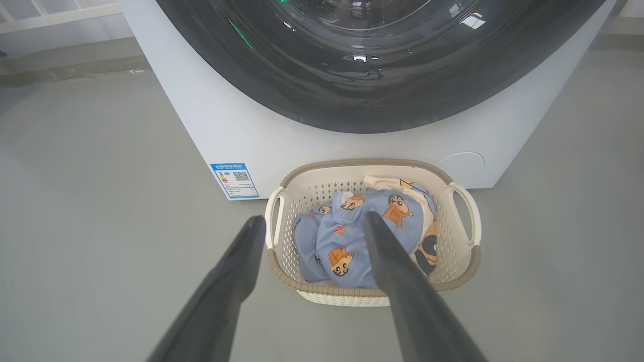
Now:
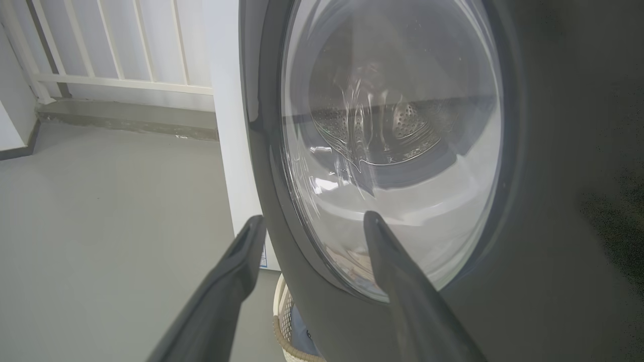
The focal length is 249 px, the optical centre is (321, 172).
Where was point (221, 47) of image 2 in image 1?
out of view
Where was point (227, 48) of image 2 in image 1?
out of view
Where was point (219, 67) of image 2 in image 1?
out of view
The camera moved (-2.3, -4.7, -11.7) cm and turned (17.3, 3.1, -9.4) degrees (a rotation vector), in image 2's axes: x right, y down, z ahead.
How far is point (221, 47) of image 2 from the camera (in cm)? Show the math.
In image 1: out of view, so can't triangulate
Depth ≈ 35.7 cm
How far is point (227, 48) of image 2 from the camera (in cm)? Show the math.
In image 1: out of view, so can't triangulate
Depth ≈ 35.7 cm
